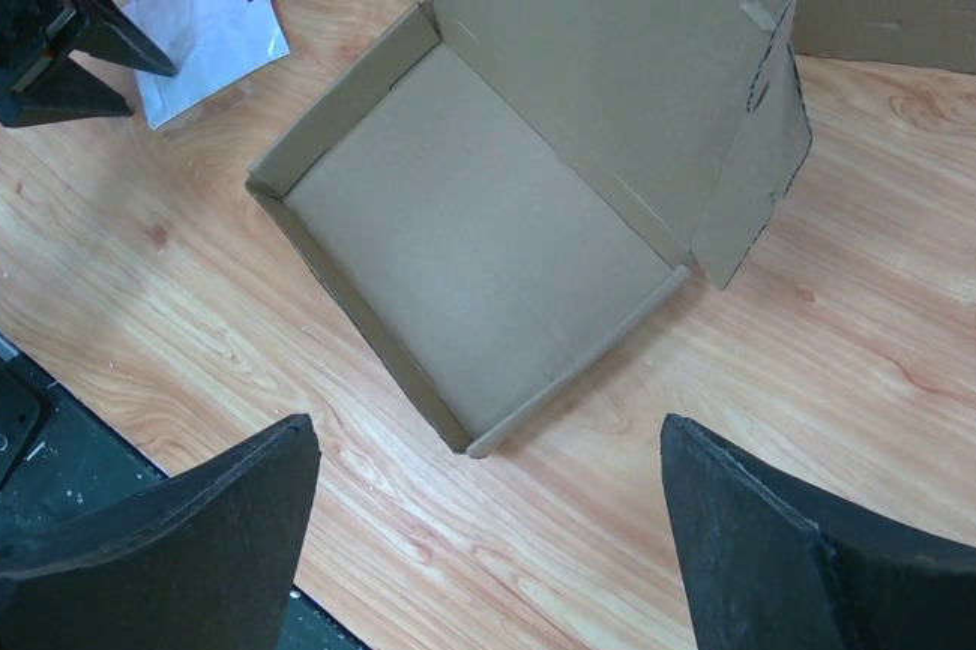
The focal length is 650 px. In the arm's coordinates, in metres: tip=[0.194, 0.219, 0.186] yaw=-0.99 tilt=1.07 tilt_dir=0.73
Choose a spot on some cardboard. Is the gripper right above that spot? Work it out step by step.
Cardboard: pixel (964, 36)
Where the gripper would land: (575, 452)
Error right in the picture ≈ 0.174 m
Error up in the picture ≈ 0.170 m
Picture right, in the arm's axes = (cos(yaw), sin(yaw)) = (cos(-0.99), sin(-0.99)) = (0.549, -0.836)
Picture up, in the arm's axes = (-sin(yaw), cos(yaw)) = (0.836, 0.549)
Move = error right * picture right + error up * picture up = 0.174 * (0.549, -0.836) + 0.170 * (0.836, 0.549) = (0.238, -0.052) m
Target = tip + move = (0.194, 0.219) + (0.238, -0.052) = (0.432, 0.167) m
Length of the move = sqrt(0.238^2 + (-0.052)^2) = 0.244 m
Lined up (within 0.02 m)? 0.244 >= 0.02, so no
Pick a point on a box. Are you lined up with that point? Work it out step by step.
Box: pixel (548, 150)
Where the gripper would land: (575, 452)
Error right in the picture ≈ -0.009 m
Error up in the picture ≈ 0.156 m
Picture right, in the arm's axes = (cos(yaw), sin(yaw)) = (cos(-0.99), sin(-0.99)) = (0.549, -0.836)
Picture up, in the arm's axes = (-sin(yaw), cos(yaw)) = (0.836, 0.549)
Move = error right * picture right + error up * picture up = -0.009 * (0.549, -0.836) + 0.156 * (0.836, 0.549) = (0.125, 0.093) m
Target = tip + move = (0.194, 0.219) + (0.125, 0.093) = (0.319, 0.312) m
Length of the move = sqrt(0.125^2 + 0.093^2) = 0.156 m
Lined up (within 0.02 m)? 0.156 >= 0.02, so no
